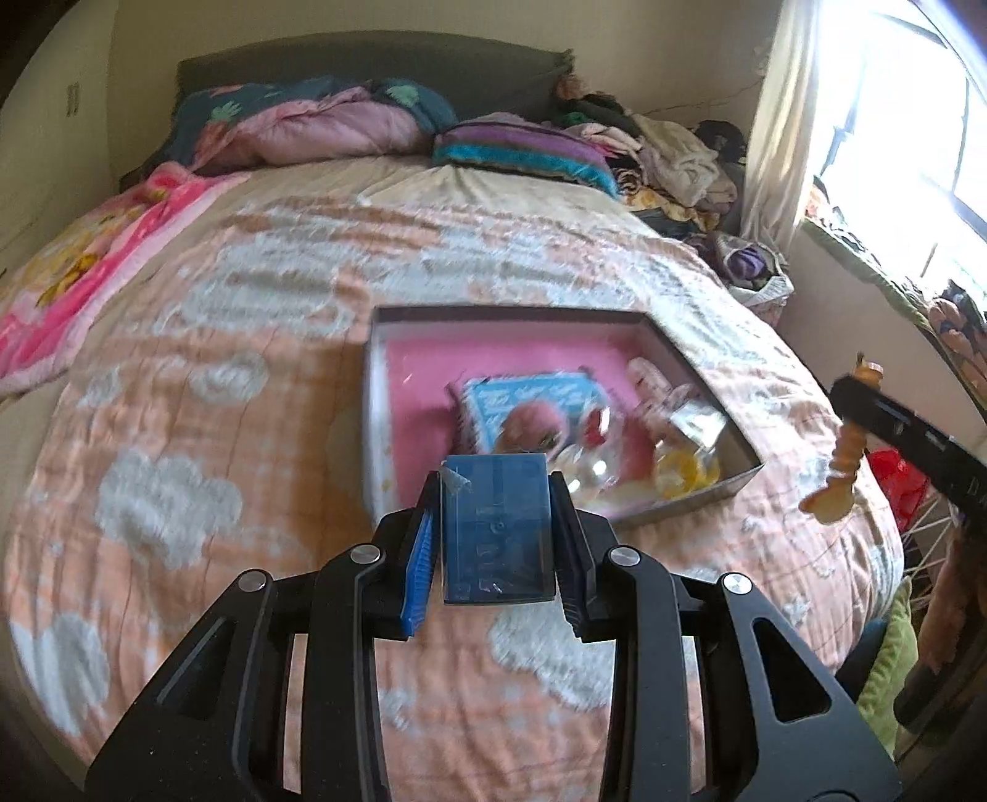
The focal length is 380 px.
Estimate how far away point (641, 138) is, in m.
1.43
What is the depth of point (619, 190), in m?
1.40
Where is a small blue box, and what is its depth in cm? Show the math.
Position in the image: (495, 519)
Edges: (443, 530), (550, 528)
Span in pixels = sqrt((550 - 443)^2 + (530 - 528)^2) = 107 px
Real span ≈ 2.8 cm
Distance = focal length * real span / span in pixels = 380 * 2.8 / 107 = 9.9 cm
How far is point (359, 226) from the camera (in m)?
0.53
